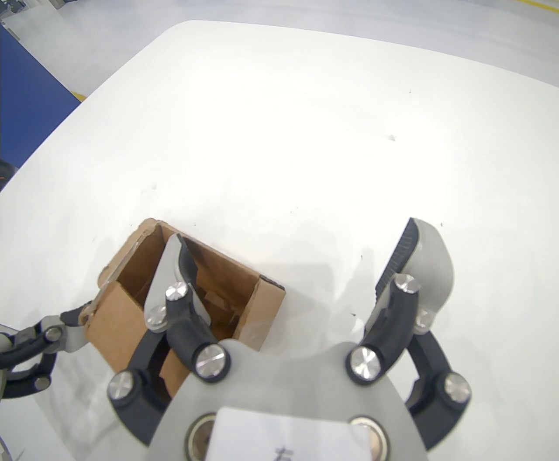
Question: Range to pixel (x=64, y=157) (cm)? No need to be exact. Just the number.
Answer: 30

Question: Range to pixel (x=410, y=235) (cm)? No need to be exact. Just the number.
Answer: 9

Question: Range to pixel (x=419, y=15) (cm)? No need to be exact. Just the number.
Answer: 146

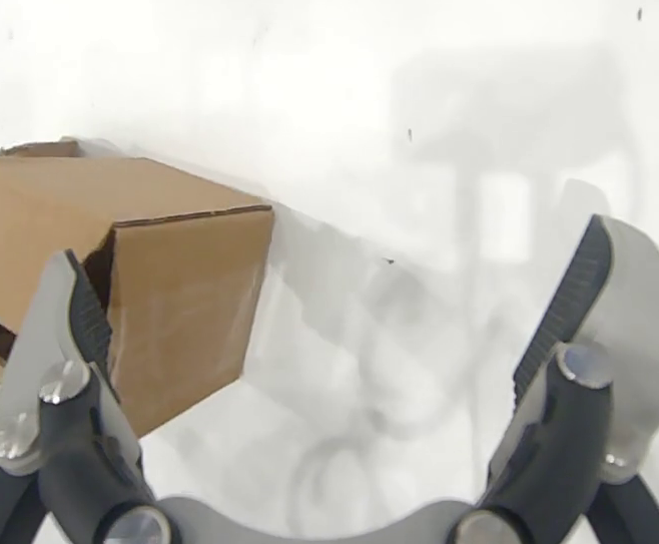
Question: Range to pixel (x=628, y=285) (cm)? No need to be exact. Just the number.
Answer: 9

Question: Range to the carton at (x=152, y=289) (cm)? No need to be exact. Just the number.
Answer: 15

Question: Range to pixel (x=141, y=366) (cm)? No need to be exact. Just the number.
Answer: 16

